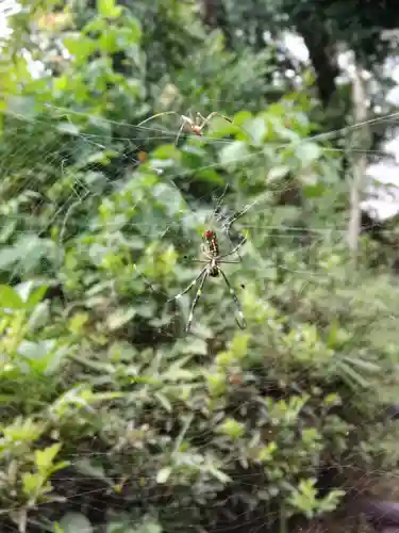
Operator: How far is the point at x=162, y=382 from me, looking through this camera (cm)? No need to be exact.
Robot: 35 centimeters
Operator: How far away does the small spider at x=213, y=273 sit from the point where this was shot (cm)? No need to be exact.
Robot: 36 centimeters
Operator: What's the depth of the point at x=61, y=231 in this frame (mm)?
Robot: 361 millimeters
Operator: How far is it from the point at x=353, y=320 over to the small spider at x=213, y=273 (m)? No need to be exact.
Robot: 0.07 meters
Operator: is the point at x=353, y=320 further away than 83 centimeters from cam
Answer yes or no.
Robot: No
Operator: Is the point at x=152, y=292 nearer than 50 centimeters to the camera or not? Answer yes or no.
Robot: Yes
